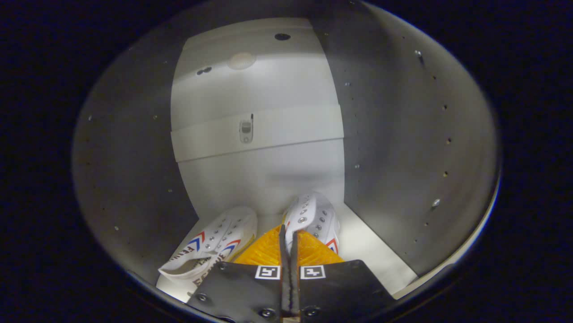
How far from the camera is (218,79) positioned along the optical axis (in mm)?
201

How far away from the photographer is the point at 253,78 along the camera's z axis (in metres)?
0.212

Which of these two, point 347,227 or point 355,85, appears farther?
point 347,227

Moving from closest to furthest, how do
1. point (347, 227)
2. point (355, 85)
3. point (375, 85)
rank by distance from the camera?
point (375, 85) < point (355, 85) < point (347, 227)

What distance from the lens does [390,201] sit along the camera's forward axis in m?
0.145

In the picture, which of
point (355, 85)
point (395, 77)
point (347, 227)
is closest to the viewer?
point (395, 77)

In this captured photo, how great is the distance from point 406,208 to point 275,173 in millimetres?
217

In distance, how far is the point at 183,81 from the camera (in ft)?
0.602

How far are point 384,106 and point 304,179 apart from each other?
197mm

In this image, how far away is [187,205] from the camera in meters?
0.252

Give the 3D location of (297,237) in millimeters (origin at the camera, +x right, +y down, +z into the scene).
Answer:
(6, 70, 116)

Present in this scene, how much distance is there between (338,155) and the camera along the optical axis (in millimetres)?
266

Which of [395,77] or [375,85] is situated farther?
[375,85]

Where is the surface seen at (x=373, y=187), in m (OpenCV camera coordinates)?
(0.117, 0.033, 0.182)

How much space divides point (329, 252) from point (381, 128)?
15.8cm

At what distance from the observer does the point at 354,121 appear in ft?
0.670

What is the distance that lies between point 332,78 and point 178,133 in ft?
1.058

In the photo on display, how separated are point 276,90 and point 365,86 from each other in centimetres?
14.8

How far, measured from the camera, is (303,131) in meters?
0.247

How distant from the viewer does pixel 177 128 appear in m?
0.214

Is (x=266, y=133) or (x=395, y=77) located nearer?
(x=395, y=77)

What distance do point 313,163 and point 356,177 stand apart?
0.273 ft

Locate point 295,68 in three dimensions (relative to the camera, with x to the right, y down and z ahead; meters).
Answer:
(0.009, -0.210, 0.215)
